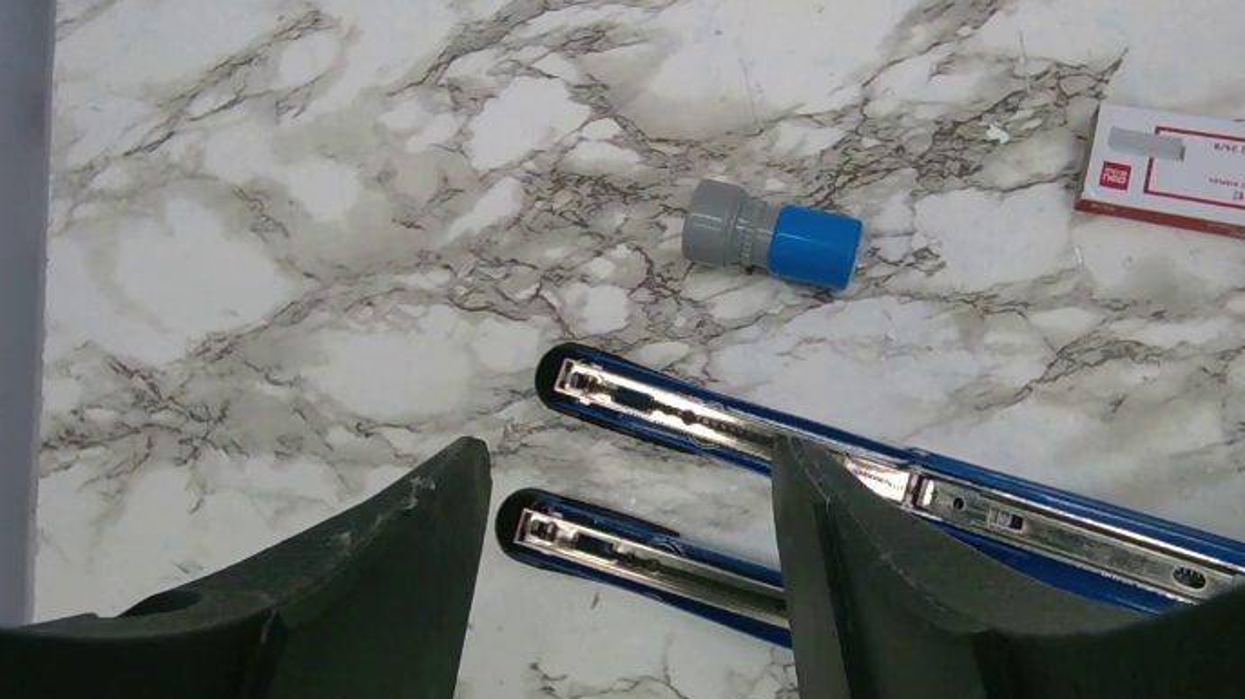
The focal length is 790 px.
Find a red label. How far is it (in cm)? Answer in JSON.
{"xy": [1115, 172], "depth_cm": 28.4}
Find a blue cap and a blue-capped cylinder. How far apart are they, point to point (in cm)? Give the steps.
Blue cap: pixel (816, 238), depth ≈ 28.8 cm
Blue-capped cylinder: pixel (747, 232), depth ≈ 29.3 cm
Difference across the image ≈ 2.5 cm
Depth difference = 29.3 - 28.8 = 0.5 cm
Total distance = √(difference across the image² + depth difference²) = √(2.5² + 0.5²) = 2.5 cm
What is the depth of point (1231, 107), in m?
0.290
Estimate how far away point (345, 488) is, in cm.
33.9
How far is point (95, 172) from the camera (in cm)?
40.3
